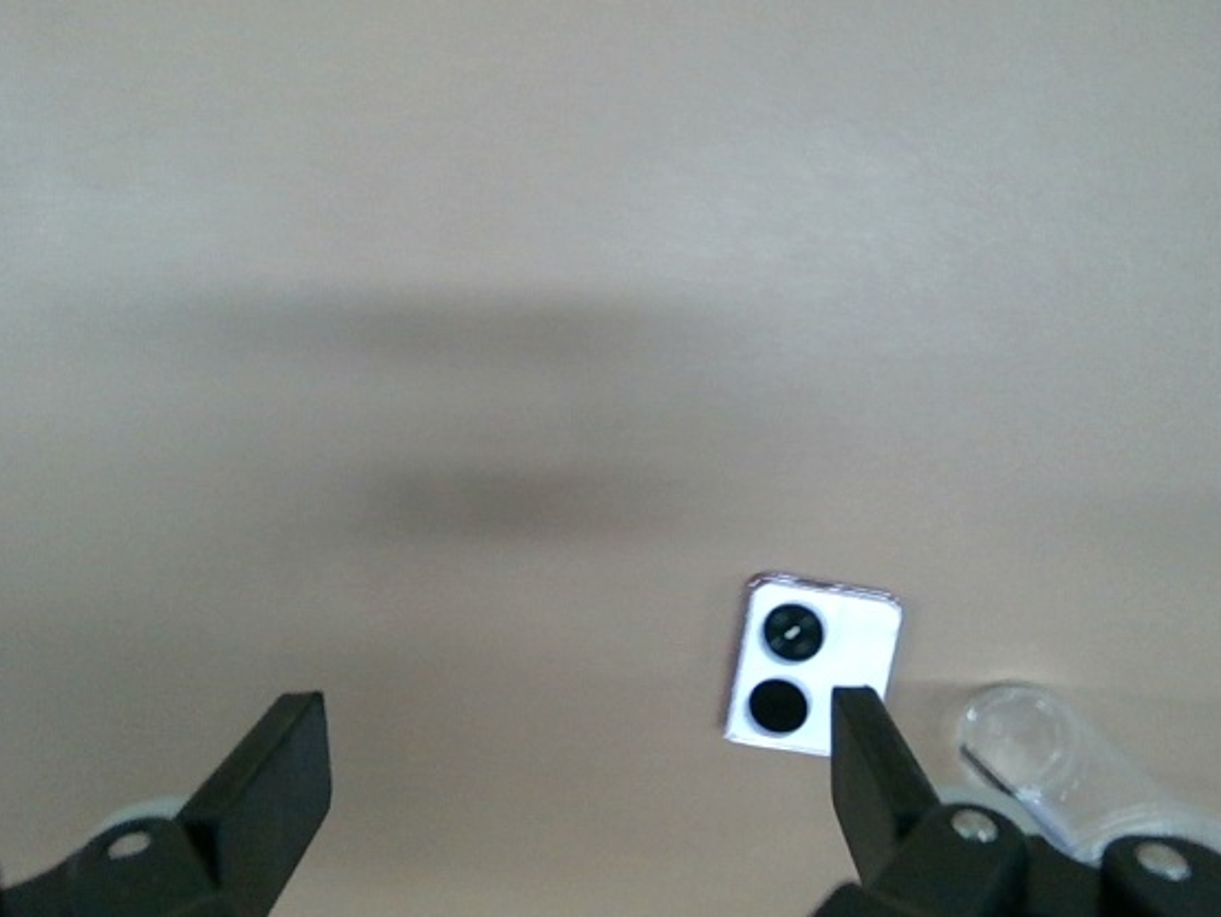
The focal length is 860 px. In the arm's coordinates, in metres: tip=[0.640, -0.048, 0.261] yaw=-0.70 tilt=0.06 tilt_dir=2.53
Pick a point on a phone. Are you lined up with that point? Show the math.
Phone: pixel (807, 664)
Where the gripper would land: (640, 447)
Offset right in the picture ≈ 0.082 m
Offset up in the picture ≈ -0.109 m
Picture right, in the arm's axes = (cos(yaw), sin(yaw)) = (cos(-0.70), sin(-0.70)) = (0.765, -0.644)
Picture up, in the arm's axes = (-sin(yaw), cos(yaw)) = (0.644, 0.765)
Move = offset right × picture right + offset up × picture up = 0.082 × (0.765, -0.644) + (-0.109) × (0.644, 0.765) = (-0.007, -0.136) m
New position = tip + move = (0.640, -0.048) + (-0.007, -0.136) = (0.633, -0.184) m
Length of the move = √((-0.007)² + (-0.136)²) = 0.136 m
Lined up (within 0.02 m)? 0.136 ≥ 0.02, so no
